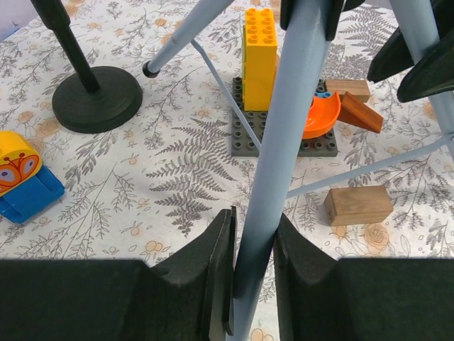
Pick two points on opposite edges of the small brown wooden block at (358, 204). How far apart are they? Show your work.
Real span ≈ 3.8 cm
Edges: (357, 187), (360, 224)
Span in pixels = √((360 − 357)² + (224 − 187)²) = 37 px
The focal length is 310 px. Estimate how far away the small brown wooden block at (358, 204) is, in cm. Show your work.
Depth = focal length × real span / span in pixels = 310 × 3.8 / 37 = 31.8 cm
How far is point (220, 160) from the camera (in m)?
0.360
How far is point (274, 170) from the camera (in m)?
0.108
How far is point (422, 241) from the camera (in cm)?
31.9
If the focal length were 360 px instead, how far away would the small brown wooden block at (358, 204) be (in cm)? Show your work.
Depth = focal length × real span / span in pixels = 360 × 3.8 / 37 = 37.0 cm
